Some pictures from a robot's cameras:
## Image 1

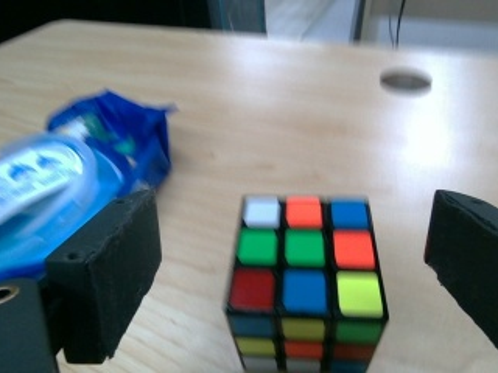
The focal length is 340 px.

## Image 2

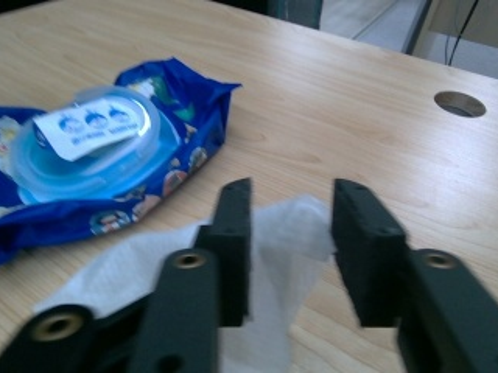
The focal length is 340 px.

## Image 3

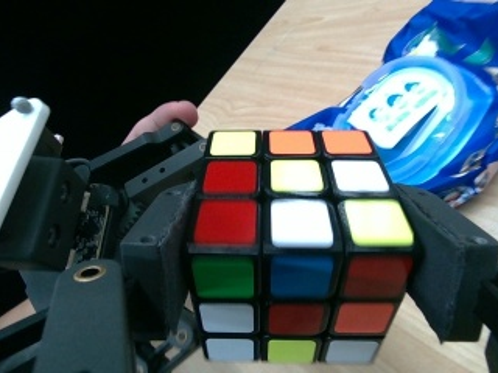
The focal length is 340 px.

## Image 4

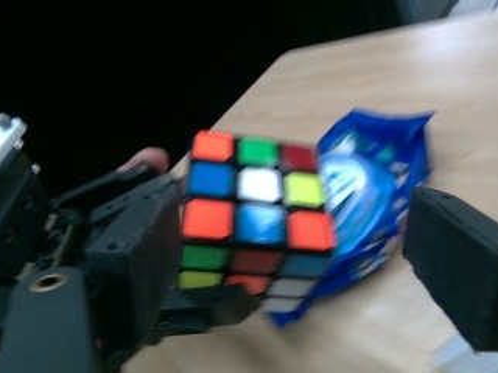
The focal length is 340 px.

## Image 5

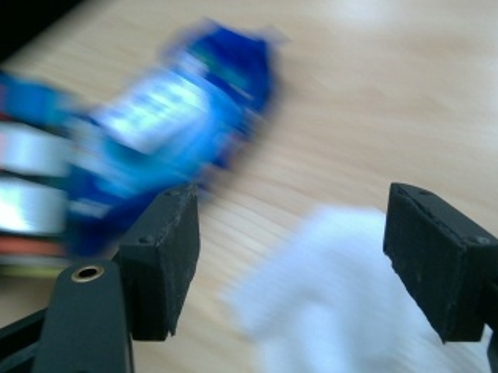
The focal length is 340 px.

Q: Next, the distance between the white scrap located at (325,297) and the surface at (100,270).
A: 12.7 cm
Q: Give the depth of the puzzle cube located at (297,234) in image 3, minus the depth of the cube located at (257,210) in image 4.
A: -7.2 cm
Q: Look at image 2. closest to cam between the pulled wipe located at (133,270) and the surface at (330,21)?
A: the pulled wipe located at (133,270)
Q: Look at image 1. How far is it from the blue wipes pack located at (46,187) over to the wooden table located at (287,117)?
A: 19.3 cm
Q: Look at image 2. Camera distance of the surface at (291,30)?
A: 45.0 cm
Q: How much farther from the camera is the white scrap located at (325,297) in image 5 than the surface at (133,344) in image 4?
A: 9.7 cm
